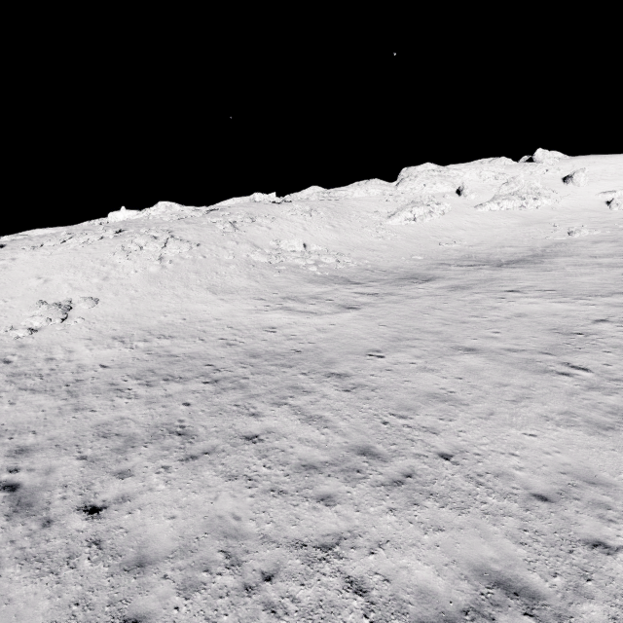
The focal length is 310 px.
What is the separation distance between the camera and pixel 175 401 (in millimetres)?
12109

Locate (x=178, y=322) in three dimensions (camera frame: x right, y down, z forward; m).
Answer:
(-8.71, 0.73, 20.42)

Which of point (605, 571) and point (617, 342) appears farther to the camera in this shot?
point (617, 342)

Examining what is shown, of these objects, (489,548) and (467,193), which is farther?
(467,193)

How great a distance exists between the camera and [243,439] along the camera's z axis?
988 cm

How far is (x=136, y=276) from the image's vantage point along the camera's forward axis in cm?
2664

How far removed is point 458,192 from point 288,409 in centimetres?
5824

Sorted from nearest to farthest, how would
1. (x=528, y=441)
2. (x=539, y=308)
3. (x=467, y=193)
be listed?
1. (x=528, y=441)
2. (x=539, y=308)
3. (x=467, y=193)

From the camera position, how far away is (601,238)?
36438 mm

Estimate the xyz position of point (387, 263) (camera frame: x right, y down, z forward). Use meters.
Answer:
(7.98, -5.03, 32.53)

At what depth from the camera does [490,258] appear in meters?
32.8

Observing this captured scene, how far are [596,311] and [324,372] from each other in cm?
1636

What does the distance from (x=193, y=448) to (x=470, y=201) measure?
5721cm

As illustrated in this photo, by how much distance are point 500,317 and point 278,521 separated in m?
16.2

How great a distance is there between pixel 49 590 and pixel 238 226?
36558 millimetres

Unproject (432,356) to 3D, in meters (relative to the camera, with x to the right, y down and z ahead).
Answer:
(5.50, 2.05, 14.14)

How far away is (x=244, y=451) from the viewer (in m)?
9.38

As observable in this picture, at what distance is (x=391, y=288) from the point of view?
24516 millimetres

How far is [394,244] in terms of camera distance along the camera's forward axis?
38.5 m

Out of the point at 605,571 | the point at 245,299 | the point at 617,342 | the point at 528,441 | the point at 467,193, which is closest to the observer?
the point at 605,571

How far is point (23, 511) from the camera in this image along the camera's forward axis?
25.8 feet

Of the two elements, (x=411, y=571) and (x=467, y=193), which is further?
(x=467, y=193)

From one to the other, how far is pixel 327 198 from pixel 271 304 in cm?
3775
